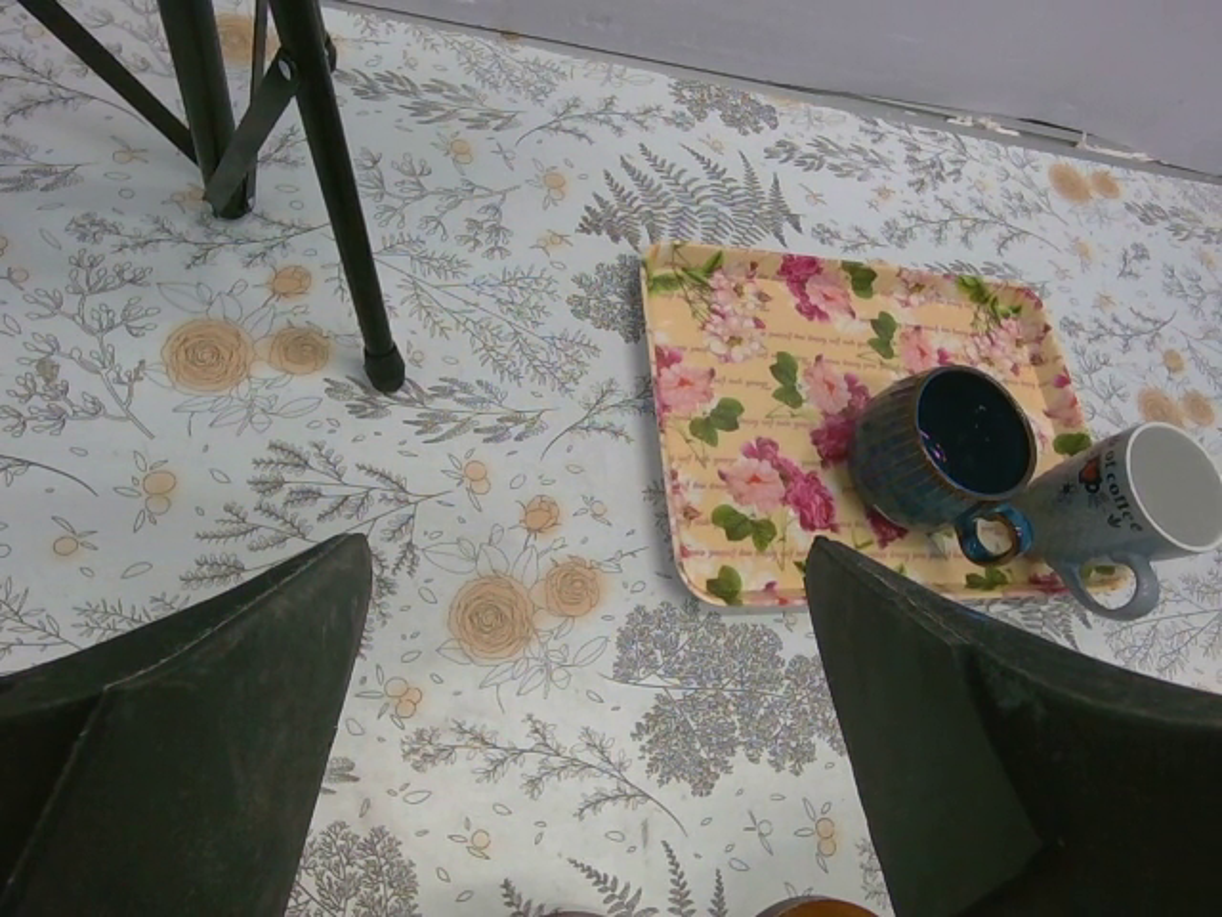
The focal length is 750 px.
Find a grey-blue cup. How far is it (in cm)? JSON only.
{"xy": [944, 440], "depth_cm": 43.0}
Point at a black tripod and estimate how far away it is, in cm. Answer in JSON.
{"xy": [302, 56], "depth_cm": 23.5}
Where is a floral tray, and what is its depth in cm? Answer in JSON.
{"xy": [774, 344], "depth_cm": 44.4}
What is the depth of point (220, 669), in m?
0.09
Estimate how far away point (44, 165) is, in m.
0.36
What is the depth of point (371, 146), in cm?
42.1
